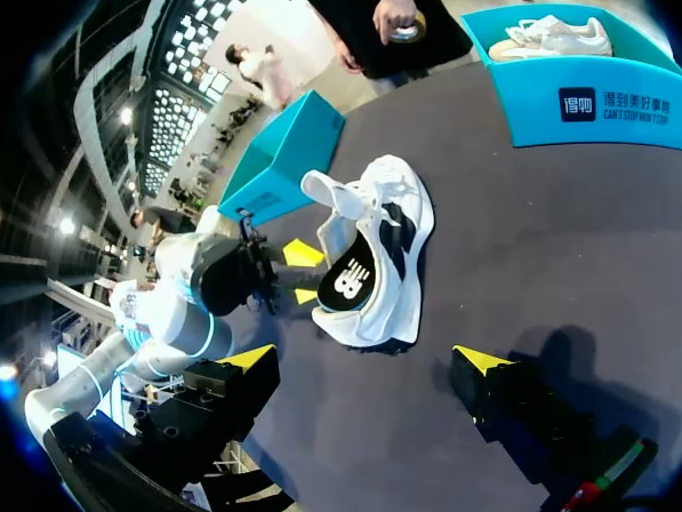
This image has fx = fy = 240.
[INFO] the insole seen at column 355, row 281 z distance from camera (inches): 10
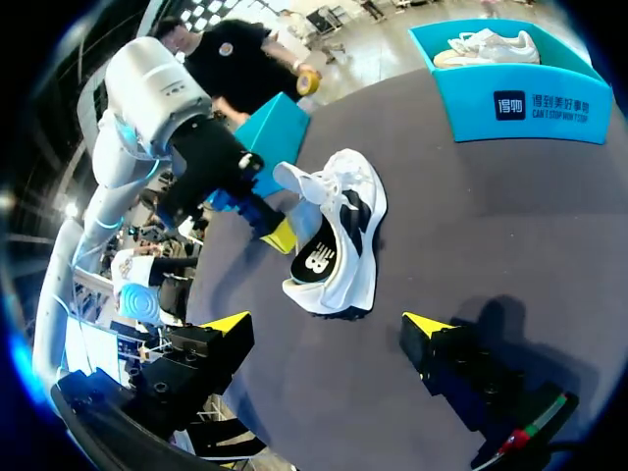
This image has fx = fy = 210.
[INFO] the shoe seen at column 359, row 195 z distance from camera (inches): 12
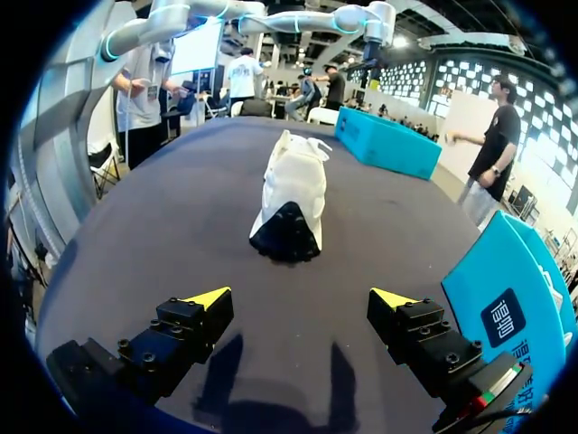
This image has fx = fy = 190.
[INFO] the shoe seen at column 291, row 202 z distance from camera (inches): 7
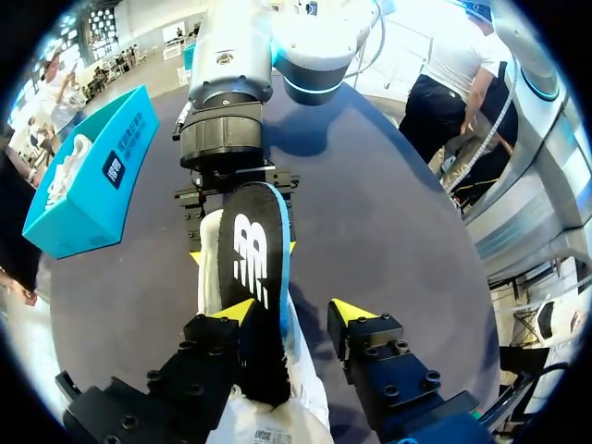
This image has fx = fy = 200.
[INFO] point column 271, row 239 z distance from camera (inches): 4
